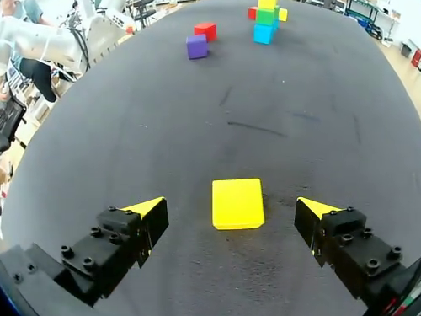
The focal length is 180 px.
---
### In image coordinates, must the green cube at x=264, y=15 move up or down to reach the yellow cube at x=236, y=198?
down

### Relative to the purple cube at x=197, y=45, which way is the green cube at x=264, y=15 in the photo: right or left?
right

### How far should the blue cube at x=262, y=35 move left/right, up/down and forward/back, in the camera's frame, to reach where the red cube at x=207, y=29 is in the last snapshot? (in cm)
10 centimetres left, 1 centimetre up, 1 centimetre back

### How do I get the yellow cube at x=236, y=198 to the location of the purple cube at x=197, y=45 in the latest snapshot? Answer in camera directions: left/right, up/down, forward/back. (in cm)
6 centimetres left, 17 centimetres up, 13 centimetres forward

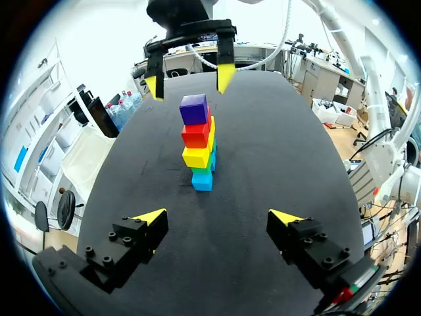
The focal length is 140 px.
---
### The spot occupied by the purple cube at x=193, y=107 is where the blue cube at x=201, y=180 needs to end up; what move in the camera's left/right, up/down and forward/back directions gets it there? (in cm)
0 centimetres left, 10 centimetres up, 8 centimetres back

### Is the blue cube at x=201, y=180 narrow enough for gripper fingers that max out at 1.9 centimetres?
no

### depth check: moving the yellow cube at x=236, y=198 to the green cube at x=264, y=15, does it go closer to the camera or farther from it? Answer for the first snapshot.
farther

